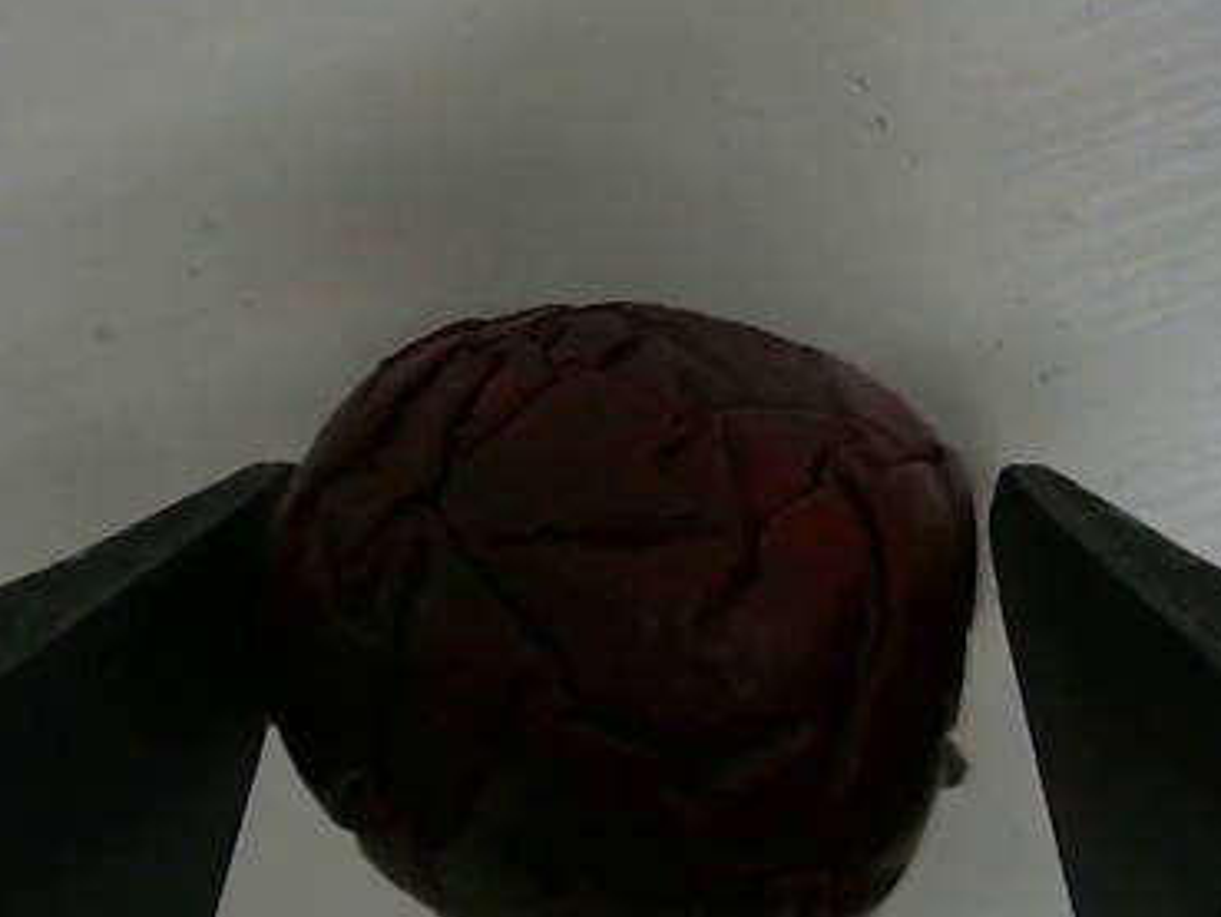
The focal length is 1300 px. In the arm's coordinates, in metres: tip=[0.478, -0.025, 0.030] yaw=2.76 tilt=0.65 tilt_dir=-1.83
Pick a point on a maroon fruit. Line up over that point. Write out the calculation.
Maroon fruit: at (620, 607)
Going straight down, the gripper lands at: (645, 496)
Gap right in the image ~ 0.003 m
Gap up in the image ~ 0.006 m (measured parallel to the ground, though from here the point appears below the landing spot)
Image right, in the arm's axes = (cos(yaw), sin(yaw)) = (cos(2.76), sin(2.76)) = (-0.928, 0.372)
Image up, in the arm's axes = (-sin(yaw), cos(yaw)) = (-0.372, -0.928)
Move = gap right * image right + gap up * image up = 0.003 * (-0.928, 0.372) + 0.006 * (-0.372, -0.928) = (-0.005, -0.004) m
Goal = tip + move = (0.478, -0.025) + (-0.005, -0.004) = (0.473, -0.029) m
Distance to move = sqrt((-0.005)**2 + (-0.004)**2) = 0.006 m
Already lined up (within 0.02 m)? 0.006 < 0.02, so yes
